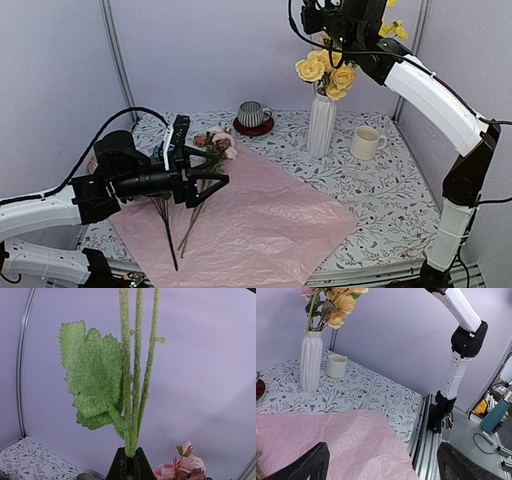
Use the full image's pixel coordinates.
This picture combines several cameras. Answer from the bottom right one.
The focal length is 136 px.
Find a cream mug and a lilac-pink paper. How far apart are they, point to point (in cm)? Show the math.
Cream mug: pixel (336, 365), depth ≈ 58.6 cm
Lilac-pink paper: pixel (336, 440), depth ≈ 35.6 cm
Offset in the image plane ≈ 25.5 cm
Depth offset = 58.6 − 35.6 = 23.0 cm
Total distance = √(offset in the image plane² + depth offset²) = √(25.5² + 23.0²) = 34.3 cm
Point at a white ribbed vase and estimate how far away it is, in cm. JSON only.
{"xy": [311, 360], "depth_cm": 41.9}
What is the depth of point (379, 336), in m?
0.775
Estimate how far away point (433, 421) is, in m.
0.563
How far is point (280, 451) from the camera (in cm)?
25.9
